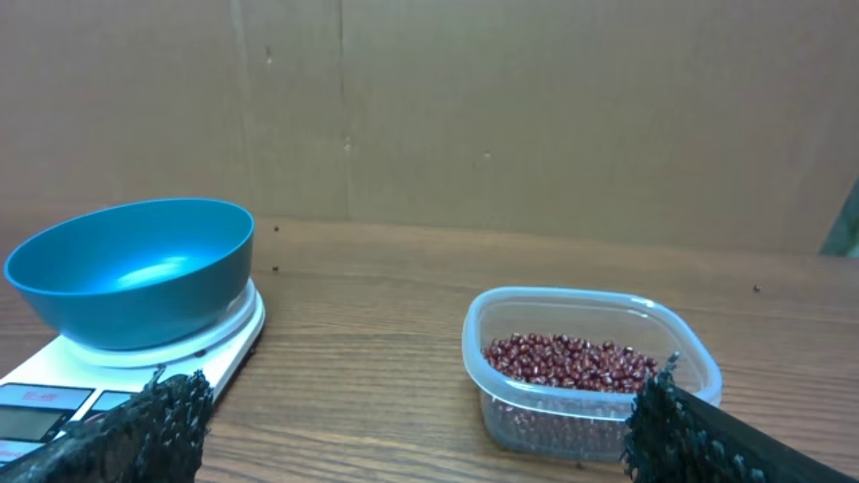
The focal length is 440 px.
Operator: Figure out the distance from the fingertips to the white scale at x=75, y=380. (in metres)
Robot: The white scale at x=75, y=380 lies roughly 0.338 metres from the fingertips.
Operator: How far are the gripper fingertips from the blue bowl at x=129, y=275 (metres)?
Robot: Right now, the blue bowl at x=129, y=275 is 0.405 metres from the gripper tips.
